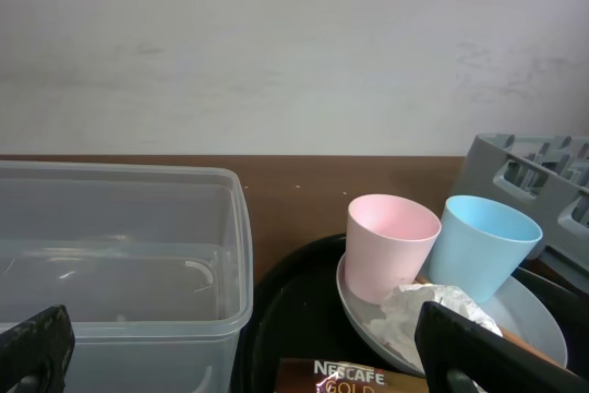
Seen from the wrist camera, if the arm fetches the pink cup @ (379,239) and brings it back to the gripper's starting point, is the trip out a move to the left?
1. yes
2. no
2.
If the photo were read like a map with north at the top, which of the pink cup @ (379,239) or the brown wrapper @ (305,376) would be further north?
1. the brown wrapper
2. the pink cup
2.
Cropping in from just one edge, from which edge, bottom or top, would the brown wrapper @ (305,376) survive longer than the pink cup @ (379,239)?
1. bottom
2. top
2.
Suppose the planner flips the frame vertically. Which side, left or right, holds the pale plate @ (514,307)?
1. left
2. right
2.
